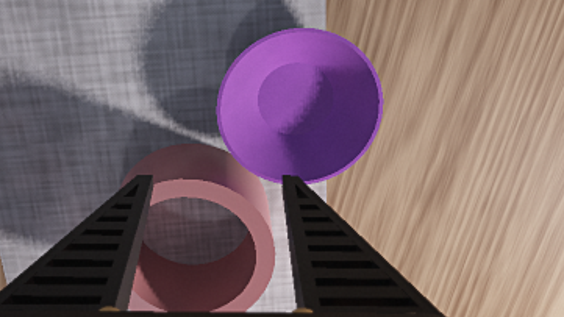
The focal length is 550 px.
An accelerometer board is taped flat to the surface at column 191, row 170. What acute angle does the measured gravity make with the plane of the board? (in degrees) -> about 0°
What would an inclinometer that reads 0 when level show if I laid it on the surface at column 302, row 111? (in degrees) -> about 0°
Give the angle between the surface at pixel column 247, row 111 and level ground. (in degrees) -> about 41°
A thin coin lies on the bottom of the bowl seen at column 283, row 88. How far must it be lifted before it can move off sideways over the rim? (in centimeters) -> about 2 centimeters
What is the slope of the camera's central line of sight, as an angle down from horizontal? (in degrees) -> about 65°
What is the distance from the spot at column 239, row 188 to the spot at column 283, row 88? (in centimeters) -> about 6 centimeters
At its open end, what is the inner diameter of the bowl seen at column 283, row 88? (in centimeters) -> about 9 centimeters
